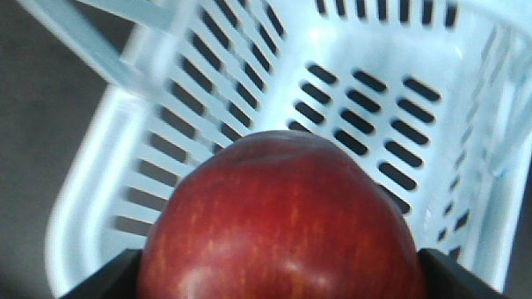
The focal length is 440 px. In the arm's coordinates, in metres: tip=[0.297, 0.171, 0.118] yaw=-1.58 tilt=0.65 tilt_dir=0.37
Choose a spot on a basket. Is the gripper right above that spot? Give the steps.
Basket: at (428, 76)
Spot straight below the gripper: (285, 282)
Gap right in the image ~ 0.057 m
Gap up in the image ~ 0.155 m
Image right, in the arm's axes = (cos(yaw), sin(yaw)) = (cos(-1.58), sin(-1.58)) = (-0.009, -1.000)
Image up, in the arm's axes = (-sin(yaw), cos(yaw)) = (1.000, -0.009)
Move = gap right * image right + gap up * image up = 0.057 * (-0.009, -1.000) + 0.155 * (1.000, -0.009) = (0.154, -0.058) m
Target = tip + move = (0.297, 0.171) + (0.154, -0.058) = (0.451, 0.113) m
Distance to move = sqrt(0.154**2 + (-0.058)**2) = 0.165 m
Lined up (within 0.02 m)? 0.165 >= 0.02, so no
